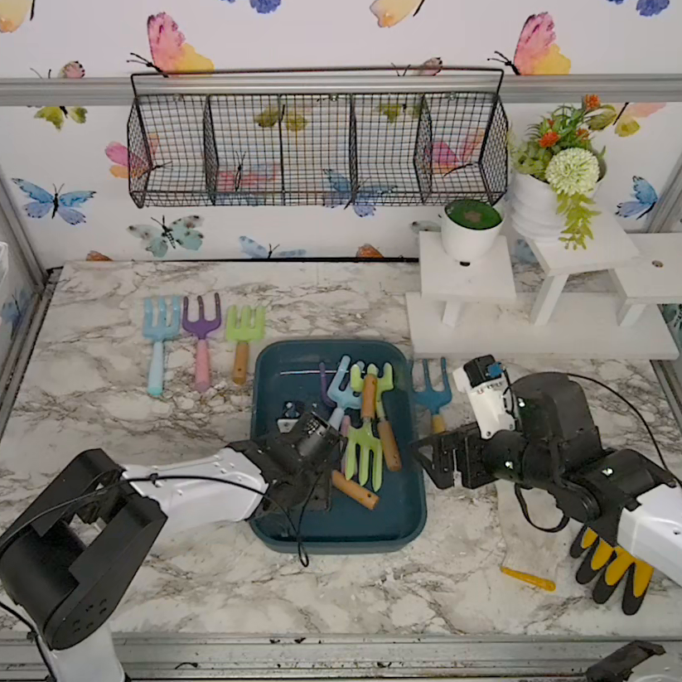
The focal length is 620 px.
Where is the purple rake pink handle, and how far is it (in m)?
(201, 351), 1.102 m
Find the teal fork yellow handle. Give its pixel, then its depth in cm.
(431, 396), 105.9 cm
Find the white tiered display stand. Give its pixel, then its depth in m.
(587, 318), 1.132 m
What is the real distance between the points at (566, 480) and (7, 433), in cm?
84.4
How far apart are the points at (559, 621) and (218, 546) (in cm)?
47.5
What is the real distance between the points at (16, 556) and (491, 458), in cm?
49.1
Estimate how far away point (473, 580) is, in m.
0.866
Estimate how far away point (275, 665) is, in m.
0.820
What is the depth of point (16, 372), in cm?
112.8
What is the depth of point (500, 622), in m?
0.830
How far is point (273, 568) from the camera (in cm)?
87.5
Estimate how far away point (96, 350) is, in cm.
112.2
